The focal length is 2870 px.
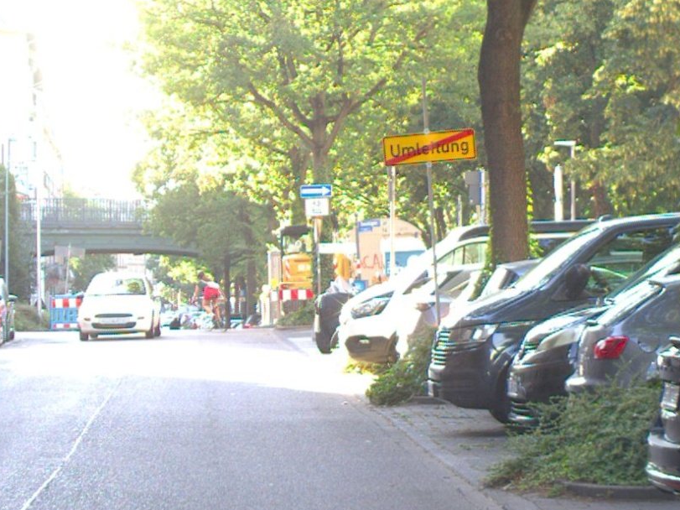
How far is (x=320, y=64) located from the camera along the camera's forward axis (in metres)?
73.0

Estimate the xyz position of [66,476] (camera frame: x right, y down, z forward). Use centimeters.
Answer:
(-197, 159, 2066)

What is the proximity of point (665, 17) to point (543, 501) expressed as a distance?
5813cm

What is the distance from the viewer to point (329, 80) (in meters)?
71.6

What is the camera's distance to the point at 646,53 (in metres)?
76.8

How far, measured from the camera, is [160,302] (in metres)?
64.4

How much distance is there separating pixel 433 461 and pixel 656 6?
173 ft

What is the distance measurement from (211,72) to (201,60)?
41cm

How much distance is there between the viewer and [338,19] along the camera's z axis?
7752 cm

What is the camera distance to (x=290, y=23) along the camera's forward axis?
223 ft

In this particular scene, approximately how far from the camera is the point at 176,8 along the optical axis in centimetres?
6898

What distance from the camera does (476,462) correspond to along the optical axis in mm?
22404

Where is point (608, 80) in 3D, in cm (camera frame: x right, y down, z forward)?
(744, -480, 8009)

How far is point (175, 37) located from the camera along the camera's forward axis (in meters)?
70.5

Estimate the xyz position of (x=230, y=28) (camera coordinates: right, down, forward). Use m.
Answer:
(-2.70, -5.59, 71.44)
